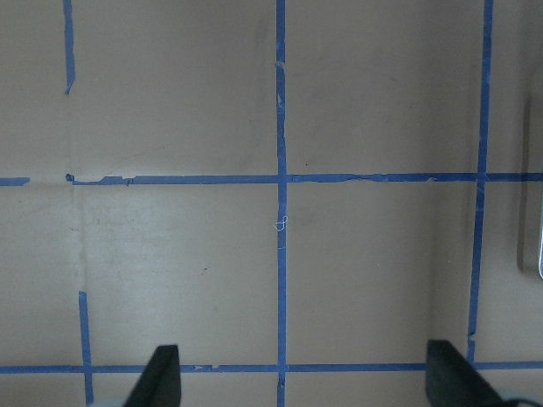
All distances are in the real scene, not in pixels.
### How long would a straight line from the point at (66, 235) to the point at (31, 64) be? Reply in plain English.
The point at (66, 235) and the point at (31, 64) sit about 20.3 centimetres from each other.

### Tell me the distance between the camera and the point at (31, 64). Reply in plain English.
The distance between the lens and the point at (31, 64) is 46.7 centimetres.

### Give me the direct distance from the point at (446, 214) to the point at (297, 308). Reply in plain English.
The segment joining the point at (446, 214) and the point at (297, 308) has a length of 21.3 centimetres.

